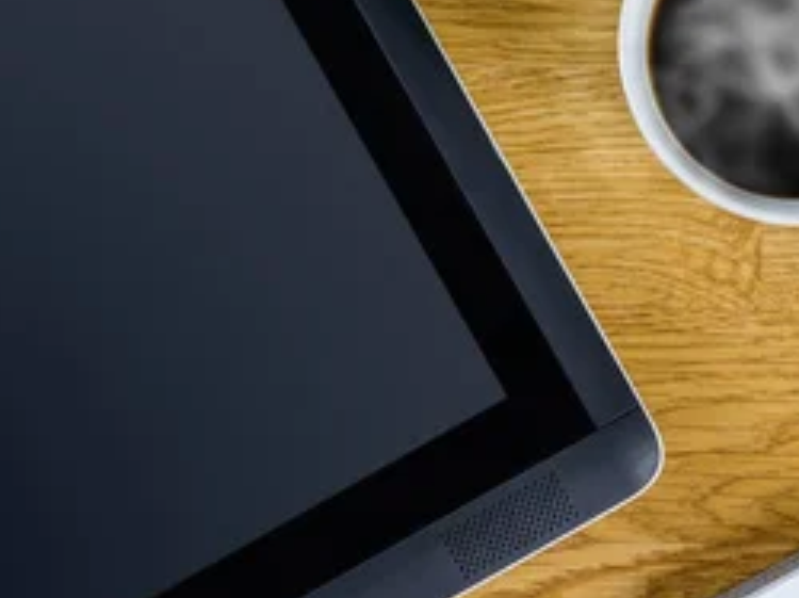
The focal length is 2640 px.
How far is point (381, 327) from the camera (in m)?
0.57
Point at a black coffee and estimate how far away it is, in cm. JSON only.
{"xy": [797, 49], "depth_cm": 63.2}
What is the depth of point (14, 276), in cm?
57.4
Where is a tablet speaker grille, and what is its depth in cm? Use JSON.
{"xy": [512, 526], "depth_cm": 58.2}
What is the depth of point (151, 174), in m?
0.58
